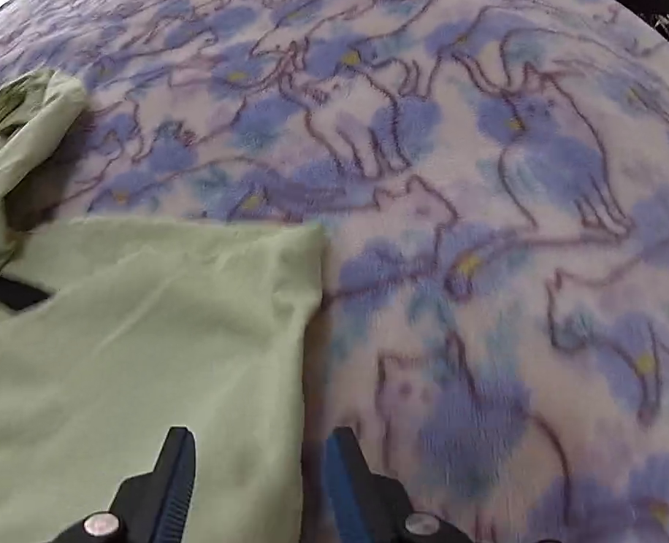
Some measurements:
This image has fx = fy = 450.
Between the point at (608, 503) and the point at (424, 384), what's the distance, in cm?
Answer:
Close to 9.2 centimetres.
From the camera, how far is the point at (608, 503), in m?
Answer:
It's 0.130 metres away.
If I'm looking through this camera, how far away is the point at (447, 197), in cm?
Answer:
It's 21.4 centimetres away.
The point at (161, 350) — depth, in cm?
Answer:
Approximately 19.5 centimetres.
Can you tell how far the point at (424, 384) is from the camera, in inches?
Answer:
Its depth is about 6.7 inches.
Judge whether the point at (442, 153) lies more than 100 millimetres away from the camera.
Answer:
Yes
